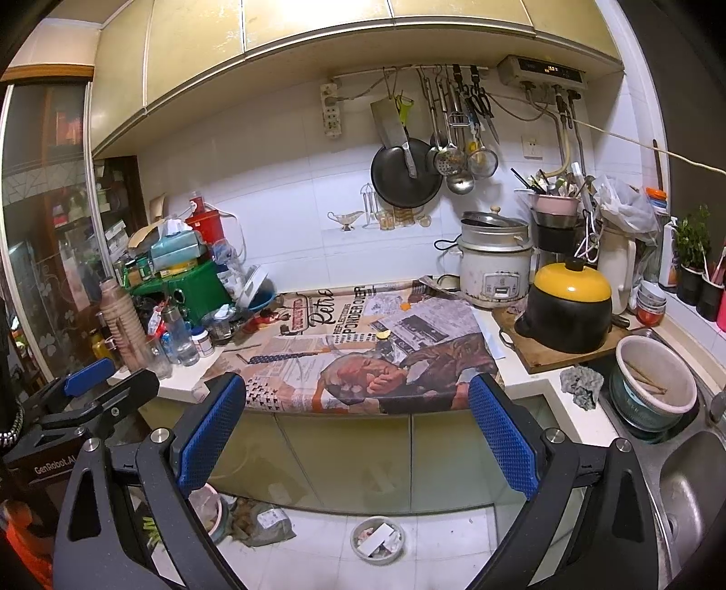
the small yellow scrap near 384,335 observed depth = 29 in
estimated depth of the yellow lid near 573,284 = 19 in
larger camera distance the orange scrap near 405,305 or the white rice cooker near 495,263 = the orange scrap
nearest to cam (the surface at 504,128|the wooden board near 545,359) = the wooden board near 545,359
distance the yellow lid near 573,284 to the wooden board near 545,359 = 7 in
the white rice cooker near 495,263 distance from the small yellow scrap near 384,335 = 14 in
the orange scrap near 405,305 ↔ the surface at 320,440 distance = 20 in
